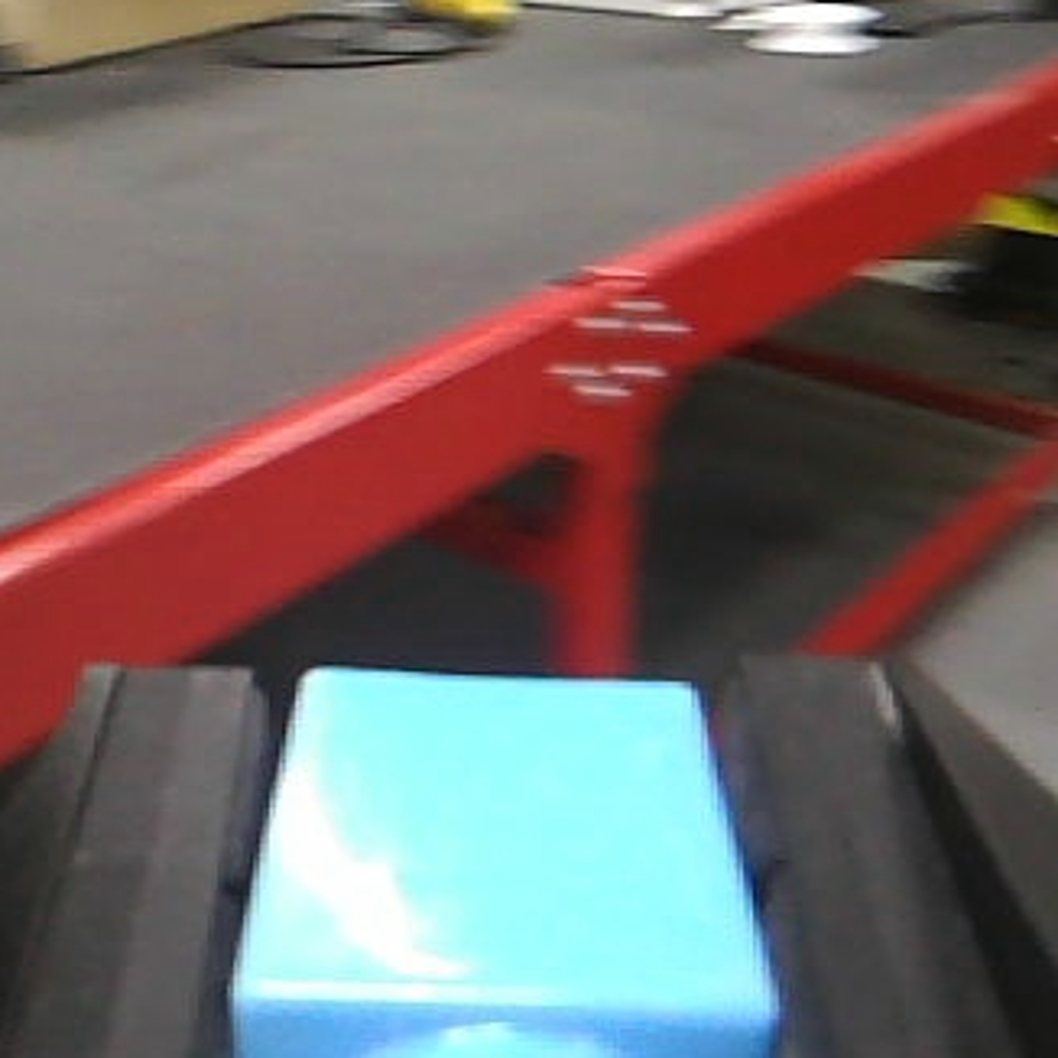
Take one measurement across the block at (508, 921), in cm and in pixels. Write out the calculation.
True size ~ 3.0 cm
Endpoints: (245, 921), (761, 921)
Apparent size = 761 - 245 = 516 px
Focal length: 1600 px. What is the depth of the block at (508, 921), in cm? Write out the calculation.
Depth = focal length * true size / apparent size = 1600 * 3.0 / 516 = 9.3 cm
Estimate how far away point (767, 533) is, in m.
2.218
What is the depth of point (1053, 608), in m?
2.050
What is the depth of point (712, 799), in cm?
10.6
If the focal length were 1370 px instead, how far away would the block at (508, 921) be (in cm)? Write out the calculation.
Depth = focal length * true size / apparent size = 1370 * 3.0 / 516 = 8.0 cm
